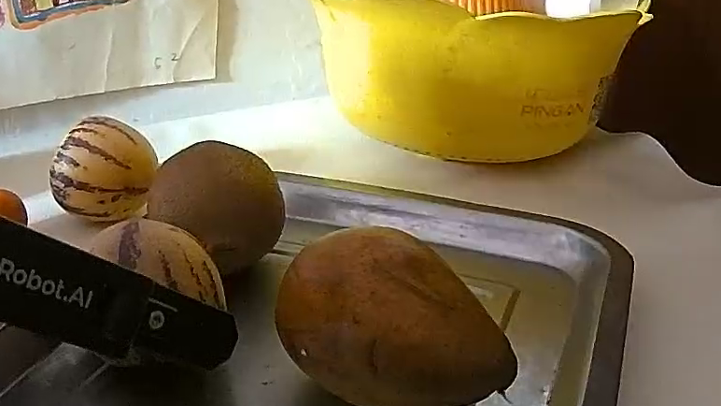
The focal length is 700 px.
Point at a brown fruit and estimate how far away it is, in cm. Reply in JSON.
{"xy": [374, 318], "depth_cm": 18.3}
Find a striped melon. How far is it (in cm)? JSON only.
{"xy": [105, 166], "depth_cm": 28.8}
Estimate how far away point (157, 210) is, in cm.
25.9
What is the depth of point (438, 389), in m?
0.19
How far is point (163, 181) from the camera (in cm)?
26.3
